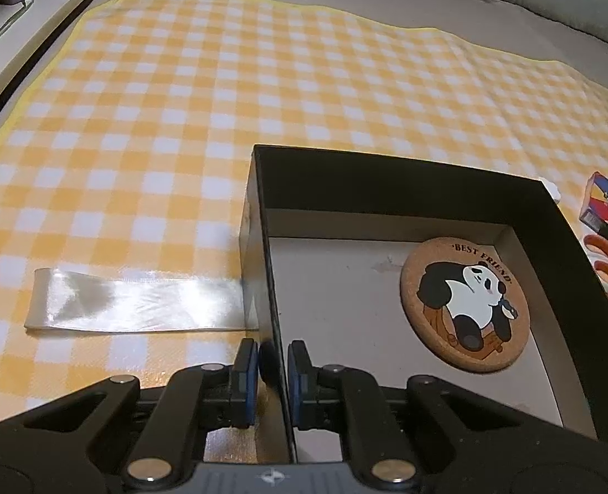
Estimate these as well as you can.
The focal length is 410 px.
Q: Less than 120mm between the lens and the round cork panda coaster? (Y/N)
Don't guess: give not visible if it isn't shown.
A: N
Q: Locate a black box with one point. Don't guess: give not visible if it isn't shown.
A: [389, 176]
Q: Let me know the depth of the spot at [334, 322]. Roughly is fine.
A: 226mm
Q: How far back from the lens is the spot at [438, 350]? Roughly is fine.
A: 224mm
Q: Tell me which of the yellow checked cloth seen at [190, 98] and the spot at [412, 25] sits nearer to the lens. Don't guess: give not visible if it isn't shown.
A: The yellow checked cloth seen at [190, 98]
